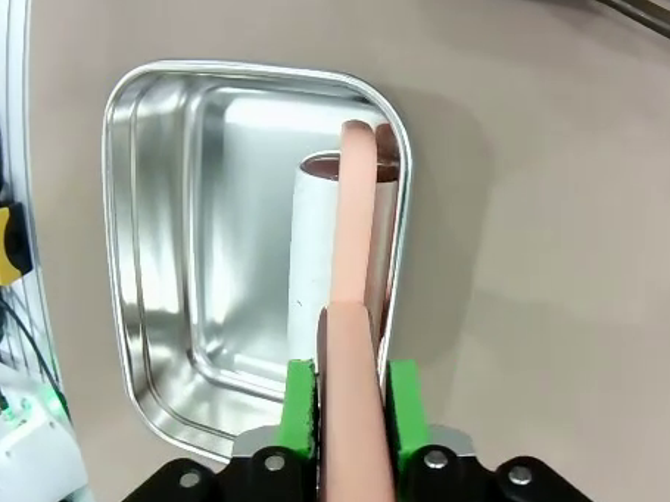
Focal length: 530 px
Please verify whether the lens is less than 0.4 m from the surface at (47, 280). Yes or no?
=> Yes
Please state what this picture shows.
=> The picture shows a robotic gripper holding a long peach-coloured object over a shiny metal tray that contains a white cylinder.
Ranking the surface at (551, 198) and the surface at (339, 495) by distance from the camera, which comes out farther?
=> Checking the surface at (551, 198) against the surface at (339, 495), the farther from the camera turns out to be the surface at (551, 198).
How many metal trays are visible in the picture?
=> One metal tray.
At what distance from the camera does the steel pan @ (173, 239) appear? A rough figure will do.
=> From the lens, the steel pan @ (173, 239) is about 0.26 m away.
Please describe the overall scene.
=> A rectangular, shiny metal tray with rounded corners rests on a plain beige surface, with a white cylinder at its right side. A black gripper with green pads reaches in from the bottom and grasps a long peach-coloured object. Parts of other equipment, including a yellow and black item and a cable, are visible along the left edge.
Which of the surface at (418, 217) or the surface at (625, 34) is the shorter distance from the camera?
=> Checking the surface at (418, 217) against the surface at (625, 34), the one with less depth is the surface at (625, 34).
